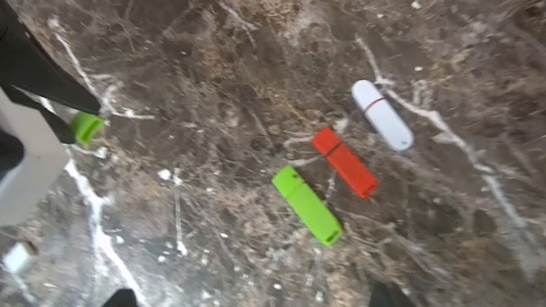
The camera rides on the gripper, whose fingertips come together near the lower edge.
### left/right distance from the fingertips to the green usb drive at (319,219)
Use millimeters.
right by 43 mm

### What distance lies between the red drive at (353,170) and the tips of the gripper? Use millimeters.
approx. 170 mm

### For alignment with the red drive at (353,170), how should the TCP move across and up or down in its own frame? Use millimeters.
right by 69 mm, down by 60 mm

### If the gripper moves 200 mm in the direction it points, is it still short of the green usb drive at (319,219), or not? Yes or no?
no

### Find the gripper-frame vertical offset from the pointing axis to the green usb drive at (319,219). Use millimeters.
down by 85 mm

